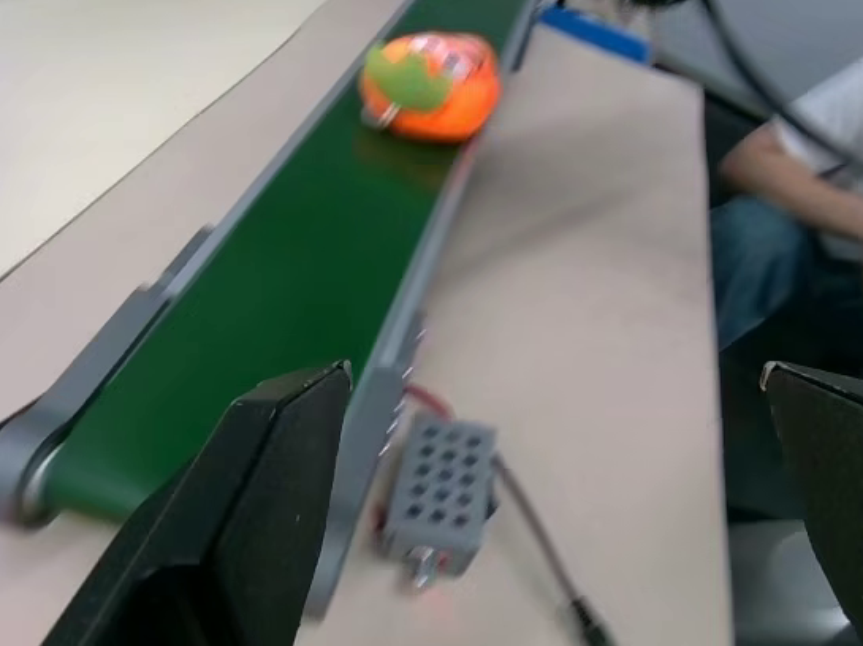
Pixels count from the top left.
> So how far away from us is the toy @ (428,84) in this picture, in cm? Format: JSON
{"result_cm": 35.4}
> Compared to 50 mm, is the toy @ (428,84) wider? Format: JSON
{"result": true}
